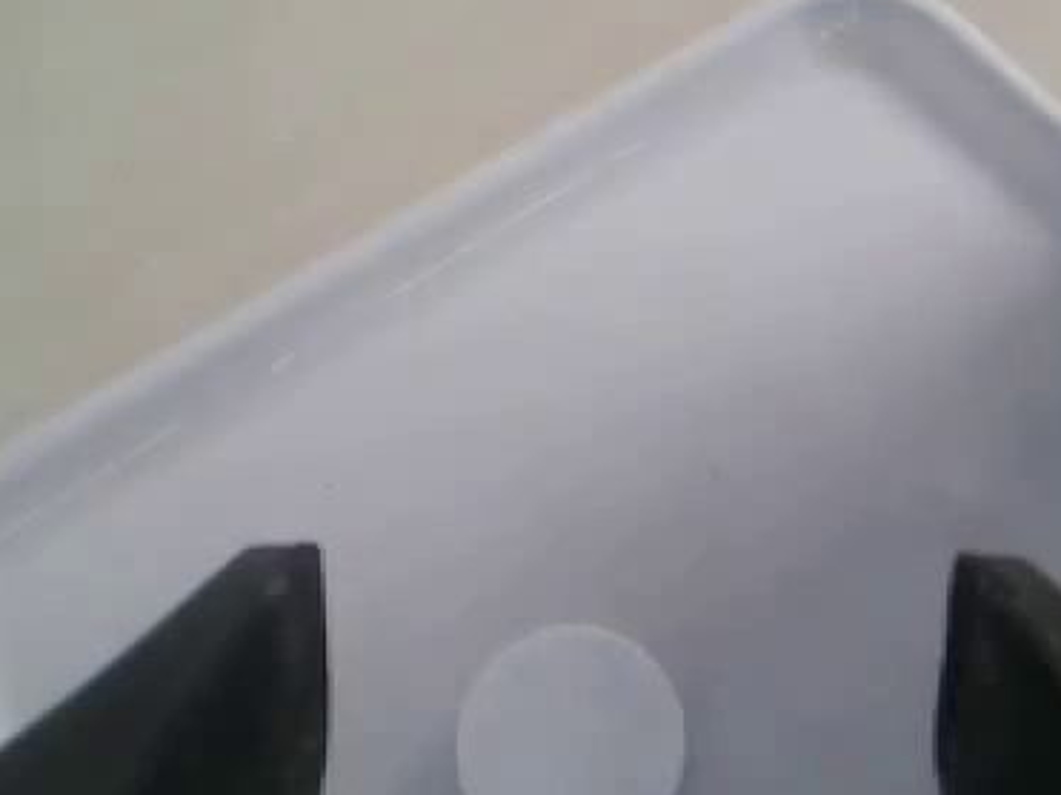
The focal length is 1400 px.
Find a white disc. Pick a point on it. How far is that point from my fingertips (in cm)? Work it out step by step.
Where the fingertips would meet: at (651, 654), depth ≈ 12.0 cm
White disc: at (570, 716), depth ≈ 24.7 cm
Forward = object depth − fingertip depth = 24.7 − 12.0 = 12.7 cm
Right of the fingertips ≈ -1.2 cm
Down from the fingertips ≈ 4.4 cm
Total distance = √(forward² + right² + down²) = √(12.7² + (-1.2)² + 4.4²) = 13.5 cm
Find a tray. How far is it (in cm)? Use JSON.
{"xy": [819, 315], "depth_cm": 29.8}
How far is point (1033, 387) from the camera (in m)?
0.287
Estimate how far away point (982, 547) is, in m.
0.270
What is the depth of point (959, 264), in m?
0.303
